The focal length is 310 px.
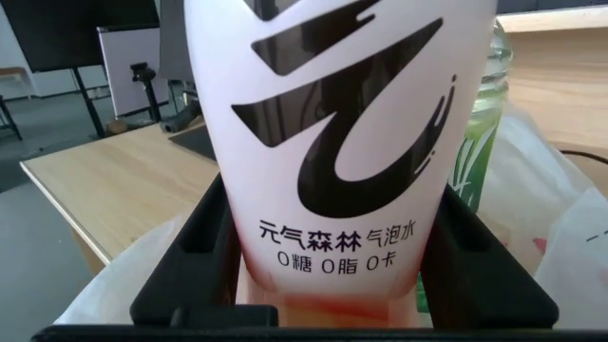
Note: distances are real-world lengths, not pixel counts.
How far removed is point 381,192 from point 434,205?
21 millimetres

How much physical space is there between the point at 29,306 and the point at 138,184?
5.094 ft

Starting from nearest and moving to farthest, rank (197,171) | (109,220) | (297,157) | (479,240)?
(297,157) → (479,240) → (109,220) → (197,171)

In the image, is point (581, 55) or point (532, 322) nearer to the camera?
point (532, 322)

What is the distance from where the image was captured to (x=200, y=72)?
0.202 feet

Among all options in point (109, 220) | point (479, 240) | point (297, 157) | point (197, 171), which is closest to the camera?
point (297, 157)

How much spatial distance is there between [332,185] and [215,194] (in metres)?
0.05

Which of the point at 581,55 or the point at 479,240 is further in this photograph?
the point at 581,55

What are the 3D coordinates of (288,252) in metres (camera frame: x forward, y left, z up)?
(0.075, 0.003, -0.019)

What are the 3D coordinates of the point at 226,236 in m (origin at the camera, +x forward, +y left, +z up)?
(0.085, 0.021, -0.018)

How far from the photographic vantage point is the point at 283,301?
3.40 inches

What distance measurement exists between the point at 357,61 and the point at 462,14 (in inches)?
0.72

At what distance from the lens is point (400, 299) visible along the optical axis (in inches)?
3.50

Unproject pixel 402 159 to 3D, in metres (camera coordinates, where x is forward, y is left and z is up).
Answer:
(0.061, -0.019, 0.002)

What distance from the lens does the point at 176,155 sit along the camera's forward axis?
1.767 ft

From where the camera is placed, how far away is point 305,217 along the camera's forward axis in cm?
6.8

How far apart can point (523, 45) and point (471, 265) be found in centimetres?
47.6

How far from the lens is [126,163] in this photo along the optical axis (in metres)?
0.53

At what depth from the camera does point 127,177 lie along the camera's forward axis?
0.48 metres

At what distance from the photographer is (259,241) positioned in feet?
0.26

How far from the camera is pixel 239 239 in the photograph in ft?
0.30

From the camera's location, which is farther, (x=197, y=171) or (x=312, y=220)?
(x=197, y=171)

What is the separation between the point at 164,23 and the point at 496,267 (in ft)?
2.46
